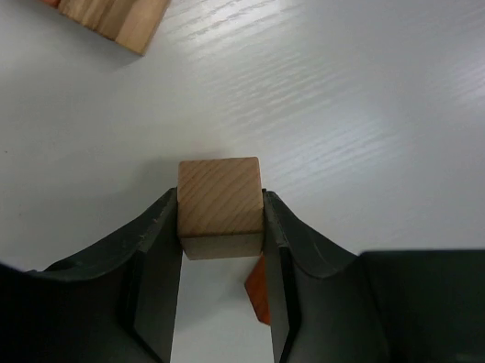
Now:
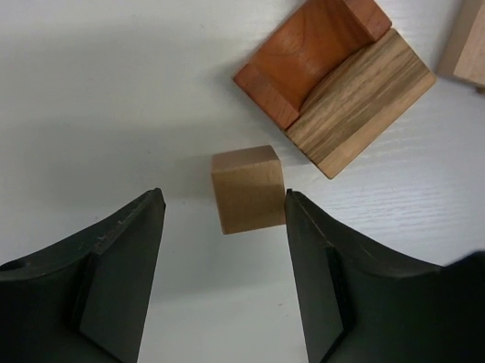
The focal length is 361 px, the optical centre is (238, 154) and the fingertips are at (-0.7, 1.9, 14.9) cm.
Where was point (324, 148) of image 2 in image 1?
[115, 17]
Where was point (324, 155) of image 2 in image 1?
[118, 25]
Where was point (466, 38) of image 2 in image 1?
out of view
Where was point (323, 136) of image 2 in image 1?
[107, 1]
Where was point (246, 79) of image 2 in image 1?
out of view
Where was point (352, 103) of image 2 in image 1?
out of view
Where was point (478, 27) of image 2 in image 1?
out of view
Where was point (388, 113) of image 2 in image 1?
out of view
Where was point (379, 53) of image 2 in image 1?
out of view
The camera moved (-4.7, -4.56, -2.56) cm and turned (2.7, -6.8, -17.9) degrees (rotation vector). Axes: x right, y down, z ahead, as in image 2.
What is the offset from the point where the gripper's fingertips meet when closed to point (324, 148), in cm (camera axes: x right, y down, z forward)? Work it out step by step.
In image 1: (115, 17)
Lens distortion: small
With the camera's turn undone = (115, 17) rotated by (-2.7, 6.8, 17.9) degrees = (205, 16)
Disparity in y = 16 - 148 = -132 px
Pixels from centre = 16 - 154 = -138 px
Depth = (focal length * move down - pixels from centre * move ahead) / disparity = (361 * (-4.56) - (-138) * (-2.56)) / (-132) = (-1646.16 - 353.28) / (-132) = -1999.44 / (-132) = 15.1 cm
Right of the camera = (x - centre x) * depth / focal length = (324 - 238) * 15.1 / 361 = 3.6 cm
Down from the camera = (y - centre y) * depth / focal length = (148 - 154) * 15.1 / 361 = -0.3 cm
Offset = (right, down, depth) - fingertips = (3.6, -0.3, 15.1) - (-0.7, 1.9, 14.9) = (4.3, -2.2, 0.2) cm
If I closed now, would that point be between the fingertips? no
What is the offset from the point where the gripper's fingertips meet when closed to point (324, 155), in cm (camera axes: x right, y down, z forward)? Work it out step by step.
In image 1: (118, 25)
Lens distortion: small
With the camera's turn undone = (118, 25) rotated by (-2.7, 6.8, 17.9) degrees = (205, 24)
Disparity in y = 24 - 155 = -131 px
Pixels from centre = 24 - 154 = -130 px
Depth = (focal length * move down - pixels from centre * move ahead) / disparity = (361 * (-4.56) - (-130) * (-2.56)) / (-131) = (-1646.16 - 332.8) / (-131) = -1978.96 / (-131) = 15.1 cm
Right of the camera = (x - centre x) * depth / focal length = (324 - 238) * 15.1 / 361 = 3.6 cm
Down from the camera = (y - centre y) * depth / focal length = (155 - 154) * 15.1 / 361 = 0.0 cm
Offset = (right, down, depth) - fingertips = (3.6, 0.0, 15.1) - (-0.7, 1.9, 14.9) = (4.3, -1.9, 0.2) cm
If I closed now, would that point be between the fingertips? maybe
